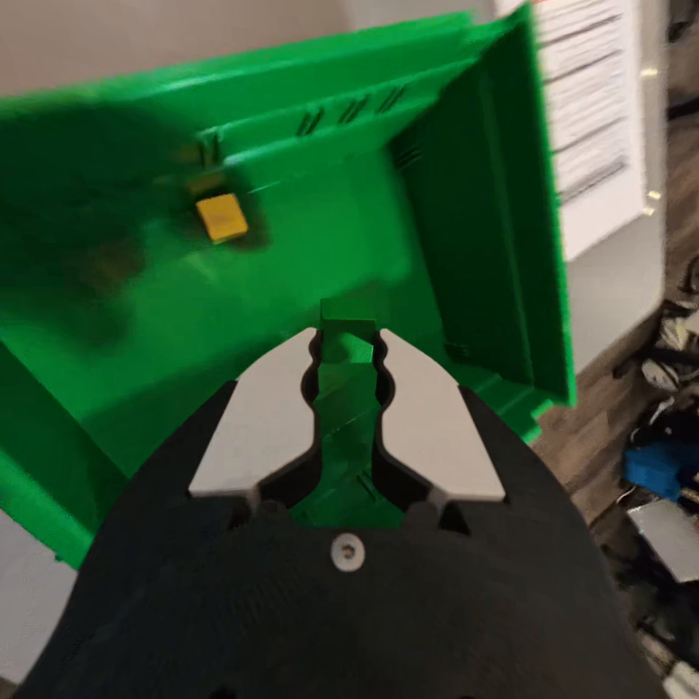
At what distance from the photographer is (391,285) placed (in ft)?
0.778

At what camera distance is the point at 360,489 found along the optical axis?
0.627ft

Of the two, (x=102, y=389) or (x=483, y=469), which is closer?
(x=483, y=469)

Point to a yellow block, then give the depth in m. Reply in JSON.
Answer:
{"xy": [222, 216], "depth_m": 0.161}

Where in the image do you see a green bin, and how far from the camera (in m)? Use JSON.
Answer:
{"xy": [491, 226], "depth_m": 0.183}

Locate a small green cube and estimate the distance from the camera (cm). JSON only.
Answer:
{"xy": [346, 316], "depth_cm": 13.8}

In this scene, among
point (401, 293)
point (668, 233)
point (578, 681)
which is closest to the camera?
point (578, 681)

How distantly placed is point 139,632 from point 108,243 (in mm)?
184

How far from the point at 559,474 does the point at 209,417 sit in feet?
7.467

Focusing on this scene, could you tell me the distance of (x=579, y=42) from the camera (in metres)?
0.265

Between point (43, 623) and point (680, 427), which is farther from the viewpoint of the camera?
point (680, 427)

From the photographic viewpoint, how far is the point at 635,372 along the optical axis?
1.903m

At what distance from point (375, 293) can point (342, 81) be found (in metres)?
0.136

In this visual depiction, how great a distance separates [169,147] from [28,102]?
39 mm

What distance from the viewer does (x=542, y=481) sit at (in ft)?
0.220

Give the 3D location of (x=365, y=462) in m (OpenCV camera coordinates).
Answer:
(0.011, 0.081, 0.208)

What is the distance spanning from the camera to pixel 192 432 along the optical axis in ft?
0.252

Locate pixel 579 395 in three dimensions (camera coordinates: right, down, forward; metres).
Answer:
(1.323, 0.265, 1.687)

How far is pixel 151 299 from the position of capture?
0.569ft

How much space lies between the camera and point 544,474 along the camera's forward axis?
0.224ft
